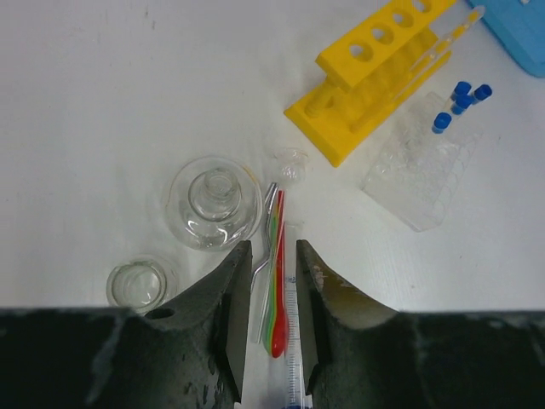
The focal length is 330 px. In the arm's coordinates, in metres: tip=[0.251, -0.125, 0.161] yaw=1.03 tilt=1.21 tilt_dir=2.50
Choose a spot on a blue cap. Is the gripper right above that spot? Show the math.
Blue cap: at (483, 93)
Spot straight below the gripper: (230, 278)
Offset right in the image: about 0.214 m
Offset up in the image: about 0.160 m
Image right, in the arm's axes = (cos(yaw), sin(yaw)) = (cos(1.03), sin(1.03)) = (0.515, 0.857)
Image up, in the arm's axes = (-sin(yaw), cos(yaw)) = (-0.857, 0.515)
Move = offset right * image right + offset up * image up = 0.214 * (0.515, 0.857) + 0.160 * (-0.857, 0.515) = (-0.027, 0.266) m
New position = tip + move = (0.251, -0.125) + (-0.027, 0.266) = (0.224, 0.141) m
Length of the move = sqrt((-0.027)^2 + 0.266^2) = 0.267 m
Lined up (within 0.02 m)? 0.267 >= 0.02, so no
